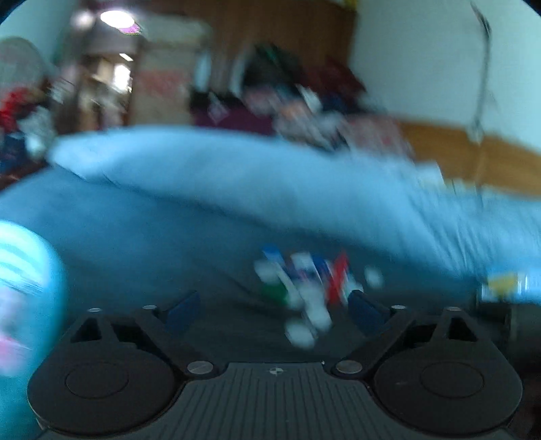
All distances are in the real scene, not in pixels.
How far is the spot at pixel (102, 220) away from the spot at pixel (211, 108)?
1312 mm
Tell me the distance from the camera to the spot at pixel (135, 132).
756 mm
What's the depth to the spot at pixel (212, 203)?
665 mm
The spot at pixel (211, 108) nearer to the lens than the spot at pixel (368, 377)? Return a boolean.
false
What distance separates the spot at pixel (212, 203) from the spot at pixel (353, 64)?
2170 mm
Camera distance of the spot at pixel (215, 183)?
650 mm
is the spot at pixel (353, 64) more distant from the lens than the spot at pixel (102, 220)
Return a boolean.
true
